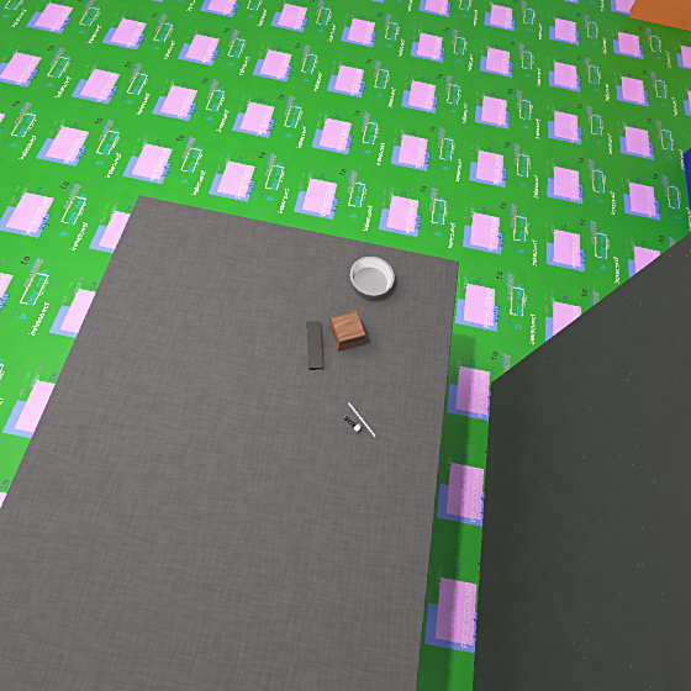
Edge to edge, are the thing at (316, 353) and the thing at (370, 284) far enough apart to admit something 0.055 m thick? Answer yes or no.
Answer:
Yes
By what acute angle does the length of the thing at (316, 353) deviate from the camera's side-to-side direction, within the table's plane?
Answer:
~86°
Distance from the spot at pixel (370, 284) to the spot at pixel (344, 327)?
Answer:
~0.127 m
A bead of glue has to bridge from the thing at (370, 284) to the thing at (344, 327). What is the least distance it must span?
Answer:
~0.046 m
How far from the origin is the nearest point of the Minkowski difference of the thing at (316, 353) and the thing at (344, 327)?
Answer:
~0.017 m
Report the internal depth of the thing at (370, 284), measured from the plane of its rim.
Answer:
~0.023 m
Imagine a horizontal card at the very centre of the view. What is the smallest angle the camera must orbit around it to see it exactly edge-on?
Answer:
~68°
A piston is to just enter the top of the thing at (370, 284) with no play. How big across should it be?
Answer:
~0.073 m
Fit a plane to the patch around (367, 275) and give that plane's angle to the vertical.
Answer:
~90°
